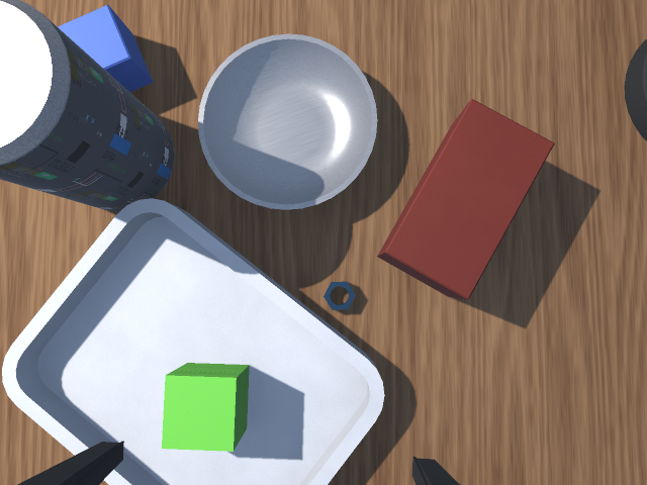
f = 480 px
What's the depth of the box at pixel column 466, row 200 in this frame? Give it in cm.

24.0

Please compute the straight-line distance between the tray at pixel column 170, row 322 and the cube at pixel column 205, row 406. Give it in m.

0.062

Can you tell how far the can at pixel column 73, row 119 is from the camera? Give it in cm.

18.3

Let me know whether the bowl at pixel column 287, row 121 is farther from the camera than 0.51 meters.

nope

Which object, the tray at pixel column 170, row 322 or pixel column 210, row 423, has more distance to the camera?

tray at pixel column 170, row 322

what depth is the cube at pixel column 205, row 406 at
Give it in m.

0.243

